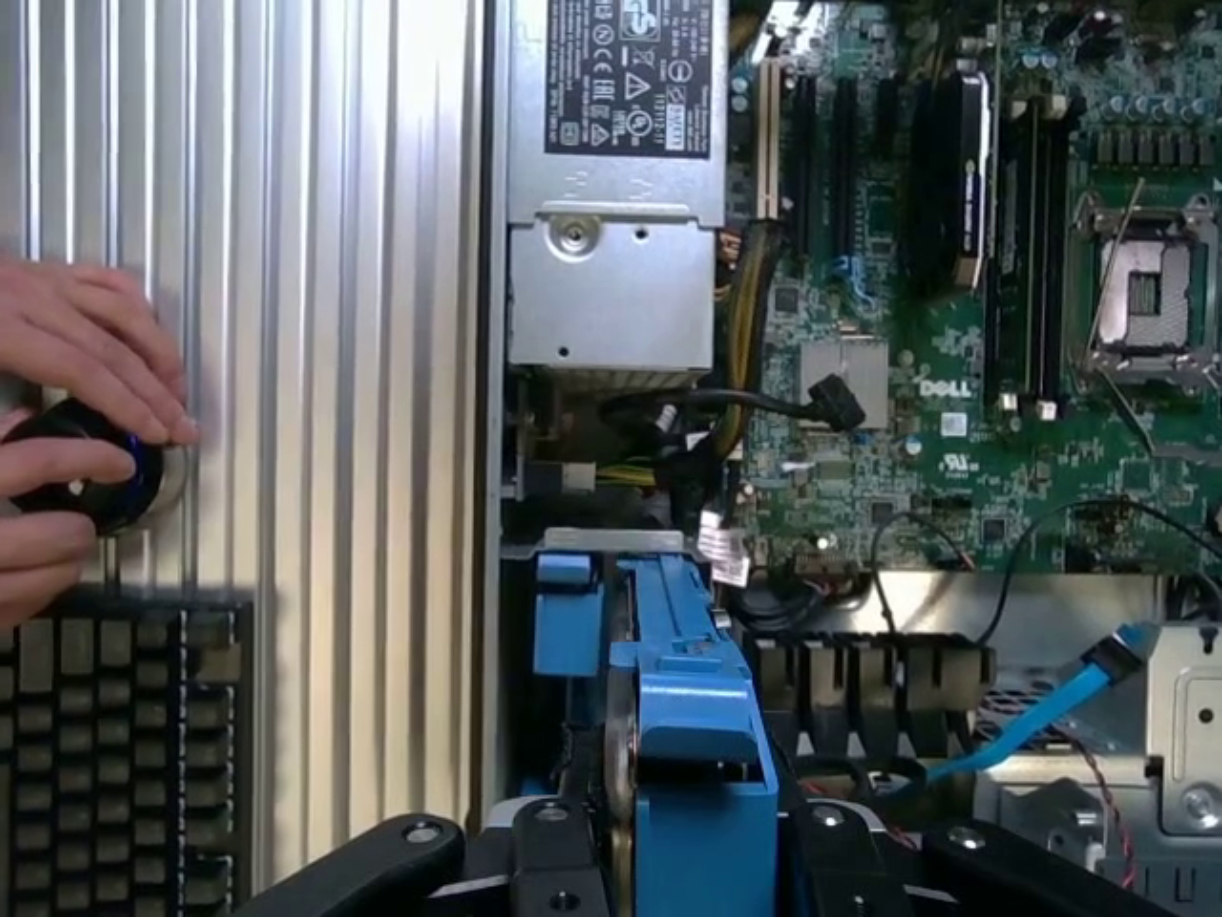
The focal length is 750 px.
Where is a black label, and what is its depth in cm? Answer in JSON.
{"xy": [631, 62], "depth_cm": 22.6}
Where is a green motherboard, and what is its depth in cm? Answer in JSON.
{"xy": [1007, 419], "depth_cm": 38.0}
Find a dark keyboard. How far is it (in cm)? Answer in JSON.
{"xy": [121, 692], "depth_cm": 36.0}
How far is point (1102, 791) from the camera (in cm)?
27.9
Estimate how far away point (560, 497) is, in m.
0.293
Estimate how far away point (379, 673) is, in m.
0.402
